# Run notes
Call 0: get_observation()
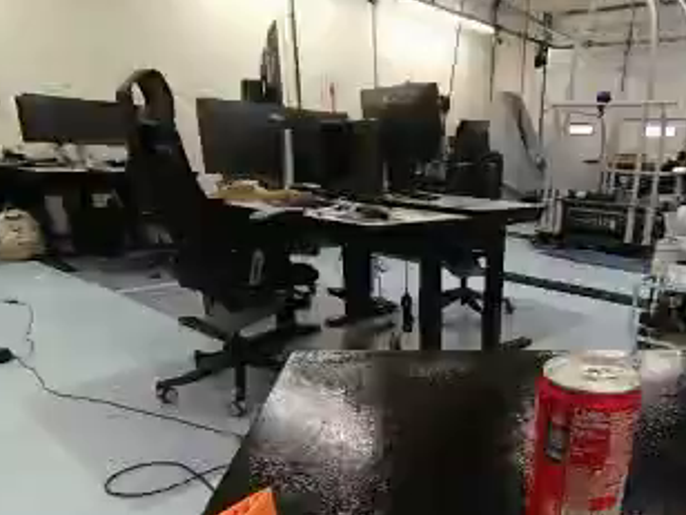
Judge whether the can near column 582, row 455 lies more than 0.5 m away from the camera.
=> no
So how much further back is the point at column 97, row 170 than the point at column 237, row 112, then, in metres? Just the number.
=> 1.92
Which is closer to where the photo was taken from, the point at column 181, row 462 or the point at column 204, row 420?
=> point at column 181, row 462
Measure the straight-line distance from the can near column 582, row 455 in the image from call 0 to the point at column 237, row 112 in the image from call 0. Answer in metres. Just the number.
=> 2.91
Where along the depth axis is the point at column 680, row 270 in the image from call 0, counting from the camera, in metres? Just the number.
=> 2.59
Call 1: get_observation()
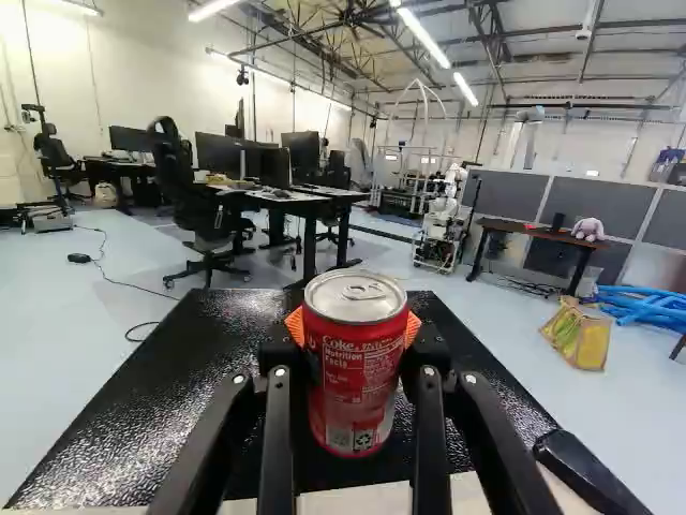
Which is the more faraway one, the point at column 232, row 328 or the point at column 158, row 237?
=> point at column 158, row 237
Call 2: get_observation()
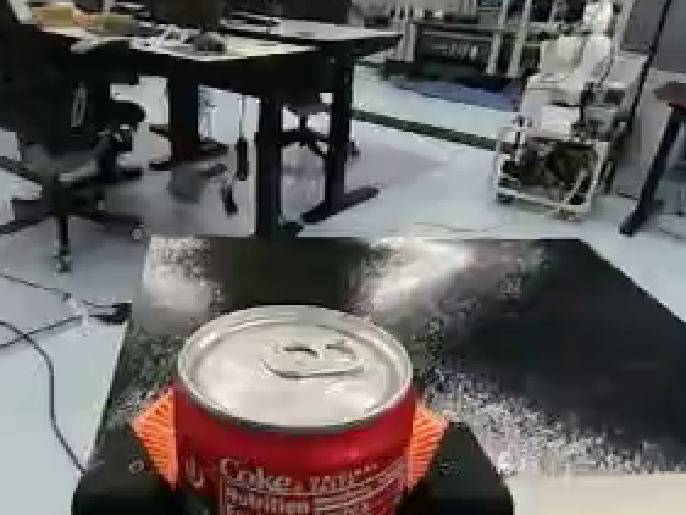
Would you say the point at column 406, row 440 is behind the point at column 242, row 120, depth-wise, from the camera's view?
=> no
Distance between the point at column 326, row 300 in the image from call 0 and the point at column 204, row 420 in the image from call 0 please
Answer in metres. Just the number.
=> 1.92
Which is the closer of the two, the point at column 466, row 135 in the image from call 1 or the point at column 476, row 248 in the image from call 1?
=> point at column 476, row 248 in the image from call 1
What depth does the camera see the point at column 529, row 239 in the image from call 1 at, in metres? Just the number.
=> 2.96
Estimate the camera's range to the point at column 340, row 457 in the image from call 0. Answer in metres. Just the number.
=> 0.41
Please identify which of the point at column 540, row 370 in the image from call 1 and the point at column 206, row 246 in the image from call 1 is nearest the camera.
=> point at column 540, row 370 in the image from call 1
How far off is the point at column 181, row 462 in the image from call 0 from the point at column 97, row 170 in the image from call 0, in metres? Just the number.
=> 3.52
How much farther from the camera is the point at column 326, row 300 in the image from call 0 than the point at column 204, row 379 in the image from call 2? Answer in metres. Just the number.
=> 3.91
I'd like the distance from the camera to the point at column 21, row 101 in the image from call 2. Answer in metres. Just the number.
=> 1.90
